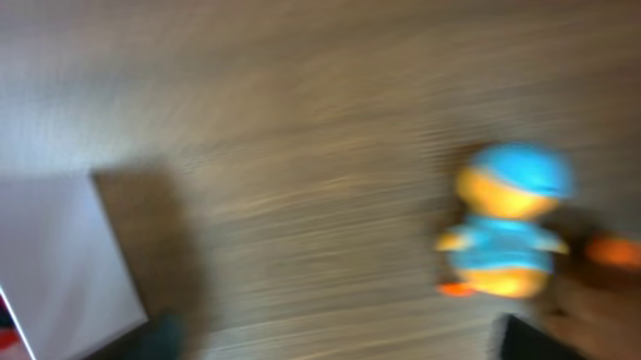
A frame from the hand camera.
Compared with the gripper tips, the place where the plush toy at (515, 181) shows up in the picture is higher.
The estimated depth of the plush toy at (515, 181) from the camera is 21.6cm.
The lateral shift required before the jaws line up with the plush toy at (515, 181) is 10.3cm to the right.
